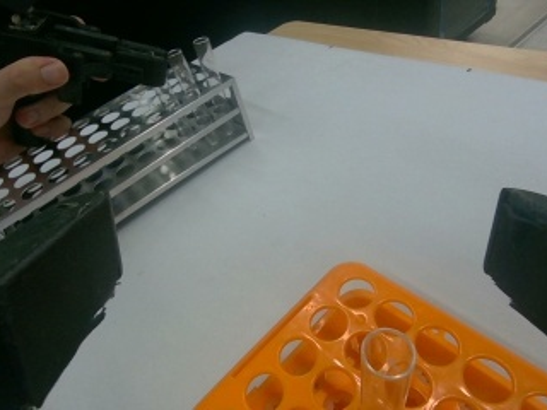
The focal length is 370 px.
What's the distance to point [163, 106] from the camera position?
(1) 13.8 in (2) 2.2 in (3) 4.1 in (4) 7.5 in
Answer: 1
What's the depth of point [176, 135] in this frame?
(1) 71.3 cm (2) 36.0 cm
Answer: 2
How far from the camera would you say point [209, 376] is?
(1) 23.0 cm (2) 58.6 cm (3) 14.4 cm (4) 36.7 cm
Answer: 1
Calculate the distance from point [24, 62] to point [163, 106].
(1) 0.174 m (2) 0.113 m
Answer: 2
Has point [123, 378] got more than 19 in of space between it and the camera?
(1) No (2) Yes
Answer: 1
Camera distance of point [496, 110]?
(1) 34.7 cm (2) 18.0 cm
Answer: 1
